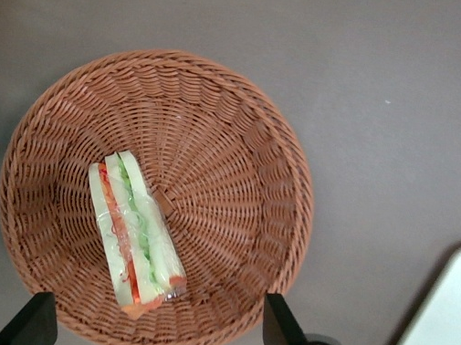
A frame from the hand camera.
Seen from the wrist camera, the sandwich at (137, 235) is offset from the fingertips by 3 centimetres left.
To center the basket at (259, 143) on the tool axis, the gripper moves 8 centimetres right and 6 centimetres up.
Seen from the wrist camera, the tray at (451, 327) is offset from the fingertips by 30 centimetres right.
